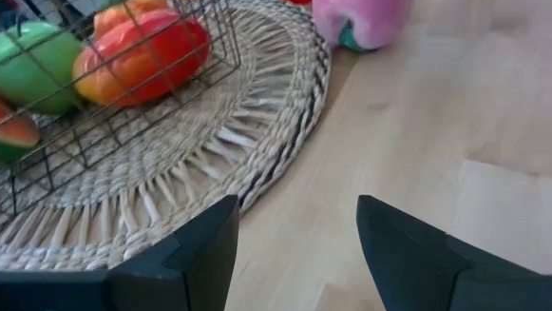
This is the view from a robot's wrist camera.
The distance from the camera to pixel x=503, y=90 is 193 mm.
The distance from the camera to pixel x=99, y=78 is 235 mm.
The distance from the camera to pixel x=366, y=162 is 180 mm.
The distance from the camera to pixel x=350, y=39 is 242 mm.
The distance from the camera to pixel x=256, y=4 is 335 mm.
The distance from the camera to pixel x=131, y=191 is 202 mm.
